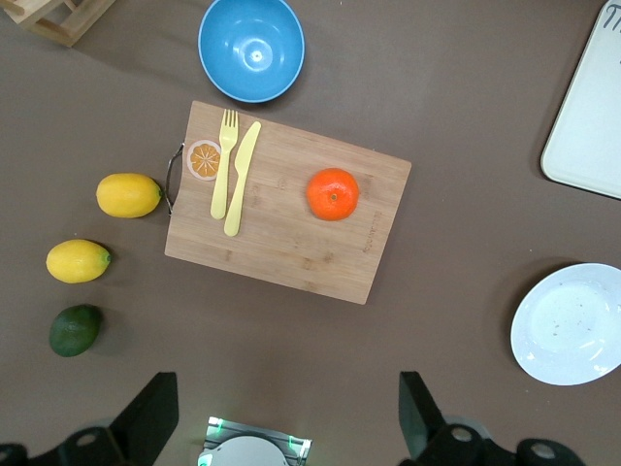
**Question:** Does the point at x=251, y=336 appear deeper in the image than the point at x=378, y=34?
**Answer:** yes

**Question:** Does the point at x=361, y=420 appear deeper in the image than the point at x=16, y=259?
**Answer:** yes

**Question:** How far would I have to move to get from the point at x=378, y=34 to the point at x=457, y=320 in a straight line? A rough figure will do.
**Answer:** 47 cm

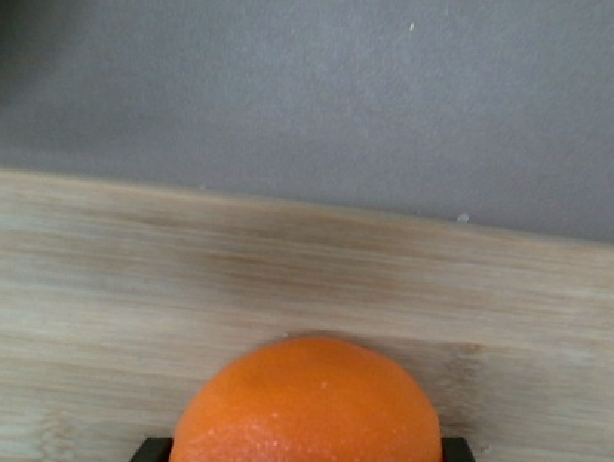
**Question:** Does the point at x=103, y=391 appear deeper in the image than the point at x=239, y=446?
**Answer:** yes

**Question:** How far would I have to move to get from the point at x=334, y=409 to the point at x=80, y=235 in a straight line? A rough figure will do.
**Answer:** 9 cm

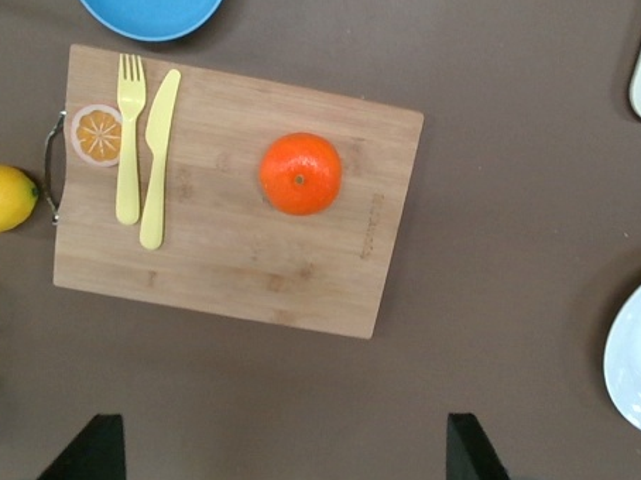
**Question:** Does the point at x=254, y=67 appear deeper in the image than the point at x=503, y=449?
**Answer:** no

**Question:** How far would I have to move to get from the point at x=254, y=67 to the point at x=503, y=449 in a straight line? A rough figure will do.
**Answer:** 50 cm

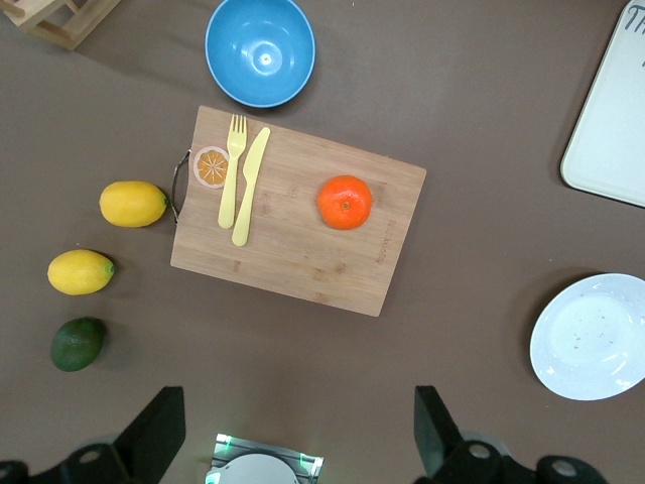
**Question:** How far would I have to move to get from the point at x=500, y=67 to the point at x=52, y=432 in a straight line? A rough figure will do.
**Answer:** 92 cm

